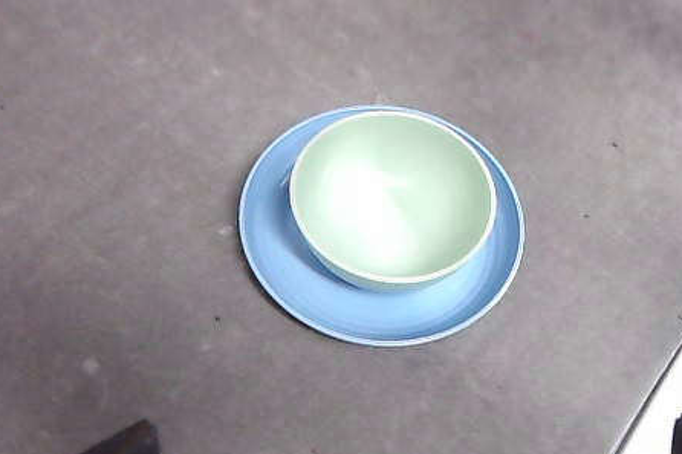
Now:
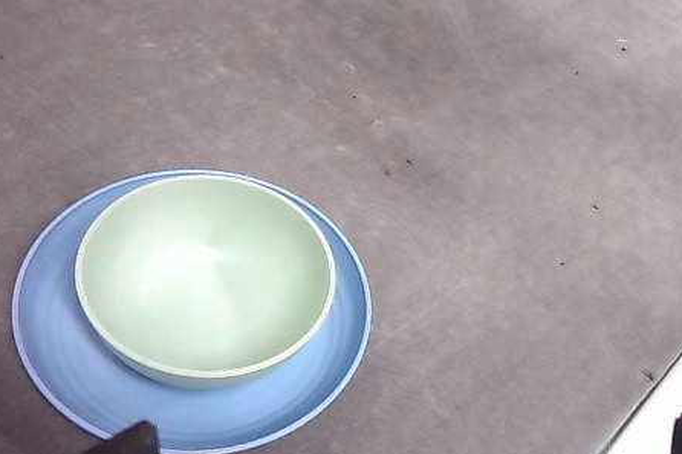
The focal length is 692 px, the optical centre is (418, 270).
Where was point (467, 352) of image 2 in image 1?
[502, 329]
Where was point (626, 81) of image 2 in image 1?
out of view
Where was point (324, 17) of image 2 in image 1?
out of view
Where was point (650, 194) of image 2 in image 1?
[671, 117]
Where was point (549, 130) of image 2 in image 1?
[558, 65]
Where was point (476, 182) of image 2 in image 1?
[489, 143]
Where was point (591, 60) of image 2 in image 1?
out of view
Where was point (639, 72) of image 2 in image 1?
out of view
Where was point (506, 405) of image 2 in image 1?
[547, 377]
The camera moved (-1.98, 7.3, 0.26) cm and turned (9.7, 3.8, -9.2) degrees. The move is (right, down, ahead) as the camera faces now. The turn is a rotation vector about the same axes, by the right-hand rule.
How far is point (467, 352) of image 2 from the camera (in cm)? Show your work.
Match in image 1: (502, 329)
Lens distortion: small
With the camera's turn undone = (502, 329) rotated by (-9.7, -3.8, 9.2) degrees = (437, 458)
Parallax in y = 458 - 352 = 106 px
Pixels from centre = 458 - 270 = 188 px
Depth = (focal length · move down - pixels from centre · move ahead) / parallax = (692 · 7.3 - 188 · 0.26) / 106 = (5051.6 - 48.88) / 106 = 5002.72 / 106 = 47.2 cm
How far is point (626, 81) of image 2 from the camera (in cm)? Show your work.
Match in image 1: out of view, so can't triangulate
Estimated depth ≈ 72.5 cm
